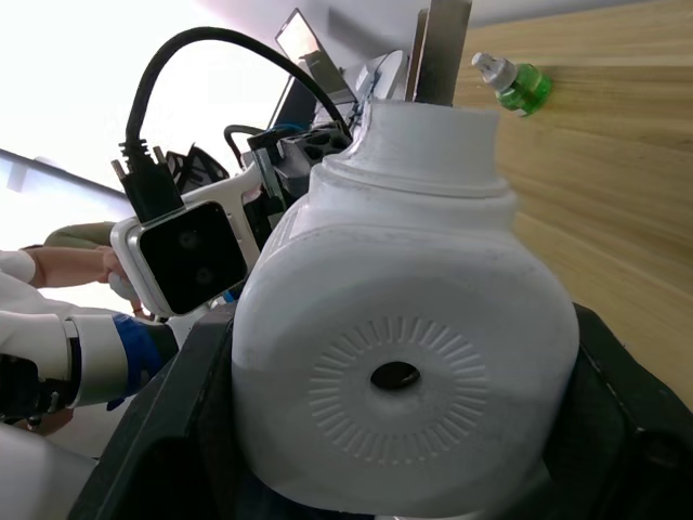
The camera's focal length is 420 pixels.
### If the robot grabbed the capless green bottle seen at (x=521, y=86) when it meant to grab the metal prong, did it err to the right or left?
Right.

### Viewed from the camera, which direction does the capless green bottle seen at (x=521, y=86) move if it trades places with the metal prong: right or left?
Left.

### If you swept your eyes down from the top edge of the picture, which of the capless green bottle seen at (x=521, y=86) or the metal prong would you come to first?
The capless green bottle.

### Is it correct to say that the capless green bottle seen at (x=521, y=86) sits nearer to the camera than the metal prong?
No.

